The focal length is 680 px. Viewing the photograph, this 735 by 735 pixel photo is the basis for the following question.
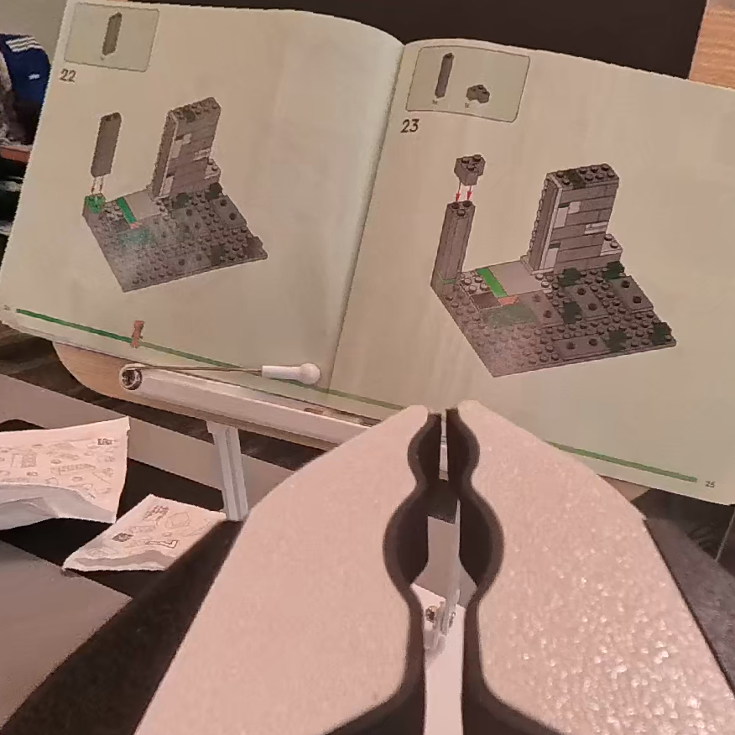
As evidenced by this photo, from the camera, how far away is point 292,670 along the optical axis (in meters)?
0.071

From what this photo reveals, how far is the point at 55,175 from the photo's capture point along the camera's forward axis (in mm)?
397

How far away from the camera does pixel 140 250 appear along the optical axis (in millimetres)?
370

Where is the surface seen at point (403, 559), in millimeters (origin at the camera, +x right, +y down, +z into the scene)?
(5, 27, 89)

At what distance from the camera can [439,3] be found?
34.0cm

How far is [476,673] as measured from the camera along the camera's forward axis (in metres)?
0.069

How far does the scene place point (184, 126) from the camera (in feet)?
1.209

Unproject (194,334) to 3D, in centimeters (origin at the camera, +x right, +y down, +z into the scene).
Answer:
(-8.3, -1.3, 35.4)

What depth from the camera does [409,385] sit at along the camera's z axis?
31.1cm

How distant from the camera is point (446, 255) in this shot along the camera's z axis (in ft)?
1.033

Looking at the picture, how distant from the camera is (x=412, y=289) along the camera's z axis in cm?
31.8
